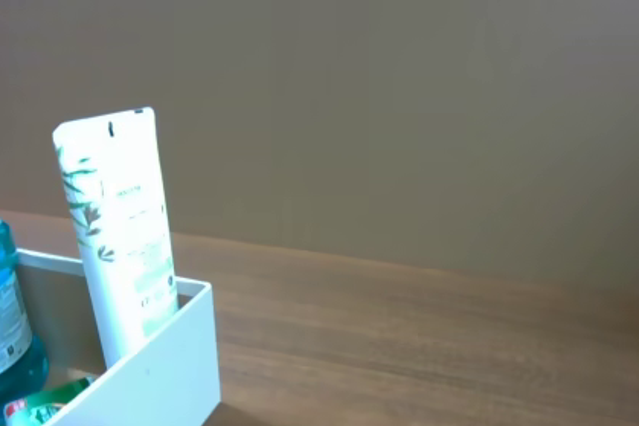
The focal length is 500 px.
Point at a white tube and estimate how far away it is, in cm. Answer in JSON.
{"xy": [105, 147], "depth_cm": 25.6}
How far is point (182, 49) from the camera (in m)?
0.566
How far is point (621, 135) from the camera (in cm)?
51.7
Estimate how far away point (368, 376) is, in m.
0.419
